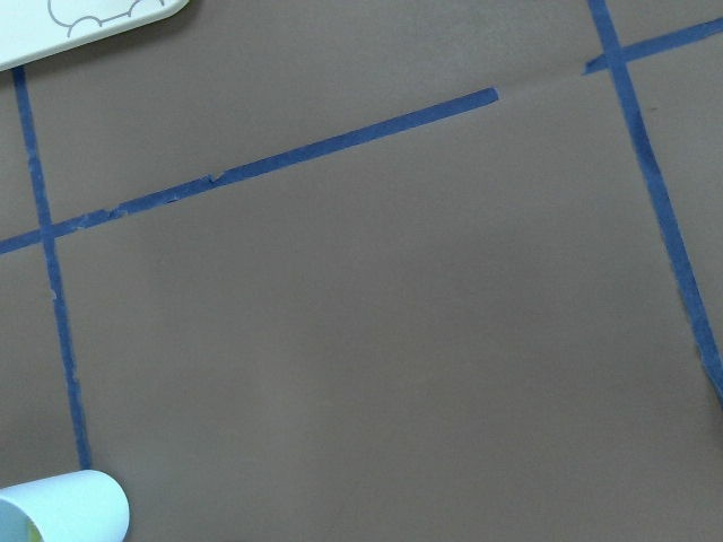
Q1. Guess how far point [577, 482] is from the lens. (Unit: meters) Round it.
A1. ~0.30m

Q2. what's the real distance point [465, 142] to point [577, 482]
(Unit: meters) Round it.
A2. ~0.21m

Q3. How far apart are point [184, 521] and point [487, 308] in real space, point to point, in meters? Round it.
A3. ~0.24m

